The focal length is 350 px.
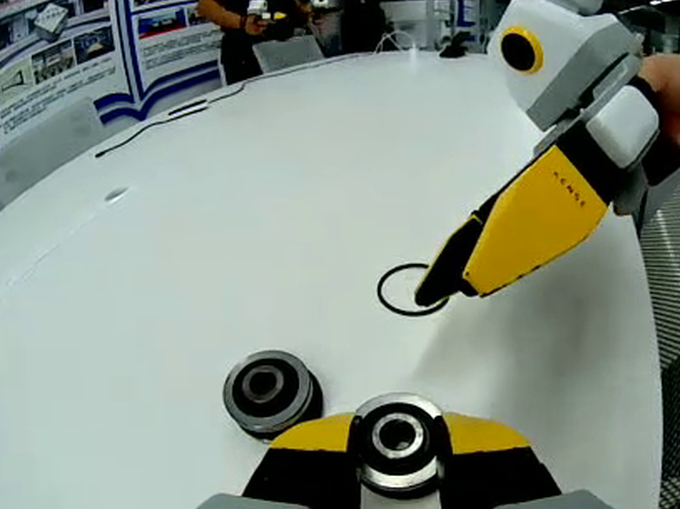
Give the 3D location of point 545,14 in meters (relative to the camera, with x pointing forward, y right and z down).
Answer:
(0.121, 0.095, -0.119)

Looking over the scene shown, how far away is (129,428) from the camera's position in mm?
151

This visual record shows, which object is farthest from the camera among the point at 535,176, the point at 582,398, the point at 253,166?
the point at 253,166

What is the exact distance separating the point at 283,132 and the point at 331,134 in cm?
8.7

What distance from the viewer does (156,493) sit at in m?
0.12

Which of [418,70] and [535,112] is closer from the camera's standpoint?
[535,112]

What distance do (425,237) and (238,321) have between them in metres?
0.14

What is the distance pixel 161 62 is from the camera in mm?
1881

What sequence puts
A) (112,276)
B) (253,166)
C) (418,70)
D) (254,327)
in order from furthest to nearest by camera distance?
(418,70) → (253,166) → (112,276) → (254,327)

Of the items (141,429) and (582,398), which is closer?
(582,398)

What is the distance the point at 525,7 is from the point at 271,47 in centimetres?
150.7

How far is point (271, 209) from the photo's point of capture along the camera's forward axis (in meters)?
0.32

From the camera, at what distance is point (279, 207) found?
315mm

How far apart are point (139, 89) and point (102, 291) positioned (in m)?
2.22

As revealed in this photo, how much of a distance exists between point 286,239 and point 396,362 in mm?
140

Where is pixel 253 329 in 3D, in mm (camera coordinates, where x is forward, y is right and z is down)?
(201, -52, 44)

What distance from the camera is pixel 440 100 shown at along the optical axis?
1.897 feet

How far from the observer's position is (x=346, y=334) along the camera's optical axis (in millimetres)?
188

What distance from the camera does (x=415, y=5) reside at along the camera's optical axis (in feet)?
8.37

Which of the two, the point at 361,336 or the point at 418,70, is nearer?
the point at 361,336

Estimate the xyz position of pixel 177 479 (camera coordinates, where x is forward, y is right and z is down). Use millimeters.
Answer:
(128, -80, 103)

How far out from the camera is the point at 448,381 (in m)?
0.15

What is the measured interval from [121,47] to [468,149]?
2.26 m
